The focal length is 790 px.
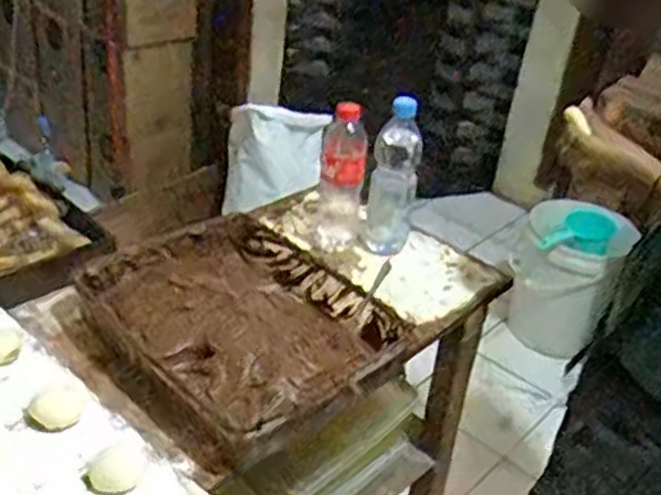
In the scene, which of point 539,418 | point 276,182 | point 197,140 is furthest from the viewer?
point 197,140

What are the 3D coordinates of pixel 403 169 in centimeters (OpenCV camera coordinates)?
(10.9, -11.5, 117.8)

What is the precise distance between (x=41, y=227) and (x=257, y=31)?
3.894ft

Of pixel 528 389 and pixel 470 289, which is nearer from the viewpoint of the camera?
pixel 470 289

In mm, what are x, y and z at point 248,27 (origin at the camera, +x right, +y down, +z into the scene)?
(-275, -738, 2661)

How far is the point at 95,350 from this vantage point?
989 mm

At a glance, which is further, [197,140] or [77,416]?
[197,140]

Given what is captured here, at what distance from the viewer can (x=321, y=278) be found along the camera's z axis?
3.592 ft

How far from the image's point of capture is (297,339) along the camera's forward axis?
39.33 inches

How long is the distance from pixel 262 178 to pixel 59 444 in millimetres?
1876

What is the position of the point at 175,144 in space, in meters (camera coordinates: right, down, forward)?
(-0.570, -0.379, 2.901)

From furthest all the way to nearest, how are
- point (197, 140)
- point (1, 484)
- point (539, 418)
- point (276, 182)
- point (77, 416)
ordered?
point (197, 140) > point (276, 182) > point (539, 418) > point (77, 416) > point (1, 484)

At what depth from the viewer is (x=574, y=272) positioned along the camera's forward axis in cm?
231.4

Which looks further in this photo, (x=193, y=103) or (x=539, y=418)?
(x=193, y=103)

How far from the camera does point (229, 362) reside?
958 millimetres

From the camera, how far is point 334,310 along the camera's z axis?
108.9 cm

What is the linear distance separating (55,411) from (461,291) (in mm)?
588

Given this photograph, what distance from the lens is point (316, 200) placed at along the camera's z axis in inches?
53.11

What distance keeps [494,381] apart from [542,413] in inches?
6.72

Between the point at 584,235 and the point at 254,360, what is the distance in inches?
60.31

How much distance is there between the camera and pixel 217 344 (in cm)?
97.6

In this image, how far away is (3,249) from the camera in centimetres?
165.5

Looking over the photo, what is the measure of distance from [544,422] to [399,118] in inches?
58.44
